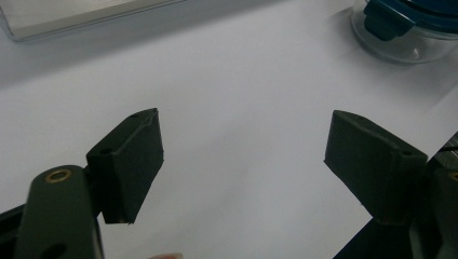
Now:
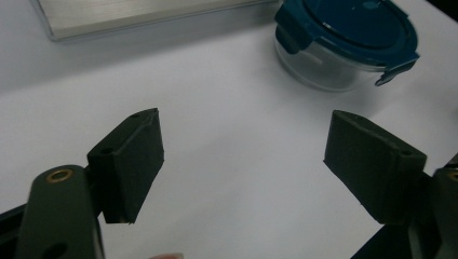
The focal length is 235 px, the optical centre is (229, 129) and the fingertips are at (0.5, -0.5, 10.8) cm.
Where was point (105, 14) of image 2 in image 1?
[72, 8]
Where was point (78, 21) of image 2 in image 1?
[41, 17]
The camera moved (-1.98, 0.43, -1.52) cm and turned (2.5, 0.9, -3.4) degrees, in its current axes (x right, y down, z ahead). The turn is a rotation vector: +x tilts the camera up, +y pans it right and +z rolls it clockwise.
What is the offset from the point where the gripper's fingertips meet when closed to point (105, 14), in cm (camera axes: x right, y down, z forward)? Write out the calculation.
Same point in image 1: (72, 8)
Lens distortion: small
Without the rotation = (72, 8) rotated by (-2.5, -0.9, 3.4) degrees = (77, 11)
Shift in x = 77 - 105 = -28 px
Pixels from centre = 77 - 229 = -152 px
Depth = (focal length * move right - pixels from centre * move ahead) / shift = (235 * (-1.98) - (-152) * (-1.52)) / (-28) = (-465.3 - 231.04) / (-28) = -696.34 / (-28) = 24.9 cm
Right of the camera ~ -13.3 cm
Down from the camera ~ -12.3 cm
From the fingertips = (right, down, depth) - fingertips = (-13.3, -12.3, 24.9) - (0.5, -0.5, 10.8) = (-13.8, -11.8, 14.1) cm
Between the fingers? no
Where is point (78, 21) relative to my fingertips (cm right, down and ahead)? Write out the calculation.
Same point in image 1: (41, 17)
Lens distortion: small
Without the rotation = (41, 17) rotated by (-2.5, -0.9, 3.4) degrees = (46, 17)
Shift in x = 46 - 78 = -32 px
Pixels from centre = 46 - 229 = -183 px
Depth = (focal length * move right - pixels from centre * move ahead) / shift = (235 * (-1.98) - (-183) * (-1.52)) / (-32) = (-465.3 - 278.16) / (-32) = -743.46 / (-32) = 23.2 cm
Right of the camera ~ -15.1 cm
Down from the camera ~ -10.9 cm
From the fingertips = (right, down, depth) - fingertips = (-15.1, -10.9, 23.2) - (0.5, -0.5, 10.8) = (-15.6, -10.4, 12.4) cm
Between the fingers? no
